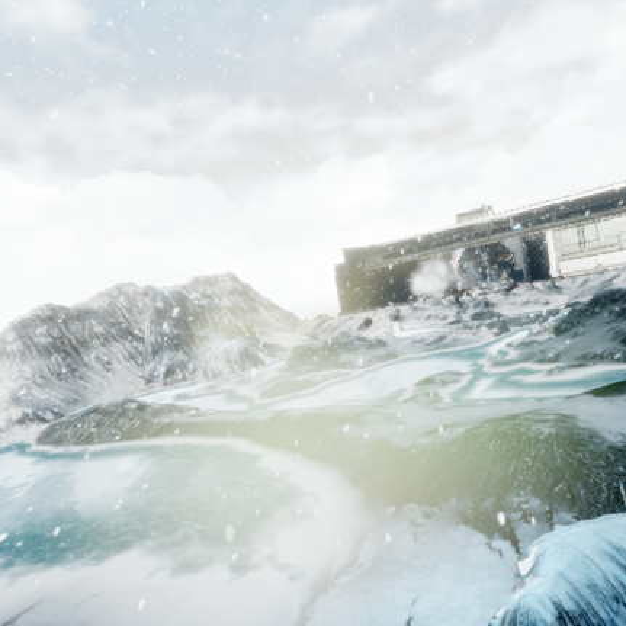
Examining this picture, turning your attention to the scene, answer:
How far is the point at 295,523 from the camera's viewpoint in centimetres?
645

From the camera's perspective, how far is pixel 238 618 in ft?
14.8

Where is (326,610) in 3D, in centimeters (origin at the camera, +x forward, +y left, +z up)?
(431, -12, -290)

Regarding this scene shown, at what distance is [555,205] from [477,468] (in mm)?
28351

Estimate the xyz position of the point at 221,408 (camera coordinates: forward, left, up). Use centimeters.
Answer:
(1520, 309, -326)

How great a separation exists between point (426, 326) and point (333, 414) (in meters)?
16.8

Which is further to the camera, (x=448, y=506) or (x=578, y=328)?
(x=578, y=328)

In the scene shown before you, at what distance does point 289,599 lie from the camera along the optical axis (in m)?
4.62

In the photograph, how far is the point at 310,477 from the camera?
783 centimetres

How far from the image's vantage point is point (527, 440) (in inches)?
233

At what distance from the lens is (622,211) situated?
2617 cm

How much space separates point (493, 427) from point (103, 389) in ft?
65.6

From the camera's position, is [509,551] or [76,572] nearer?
[509,551]

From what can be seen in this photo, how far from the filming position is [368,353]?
1787cm

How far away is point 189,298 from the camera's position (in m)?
28.7

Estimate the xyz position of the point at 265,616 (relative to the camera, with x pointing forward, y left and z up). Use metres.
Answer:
(4.43, 0.49, -3.06)

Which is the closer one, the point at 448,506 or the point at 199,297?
the point at 448,506

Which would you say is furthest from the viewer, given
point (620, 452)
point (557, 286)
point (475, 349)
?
point (557, 286)

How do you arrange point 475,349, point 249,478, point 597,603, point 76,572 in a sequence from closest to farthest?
point 597,603
point 76,572
point 249,478
point 475,349

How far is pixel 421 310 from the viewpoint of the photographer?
27374mm

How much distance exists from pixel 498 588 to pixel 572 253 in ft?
88.5

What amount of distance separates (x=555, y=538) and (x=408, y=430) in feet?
15.2

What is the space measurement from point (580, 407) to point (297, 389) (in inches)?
346
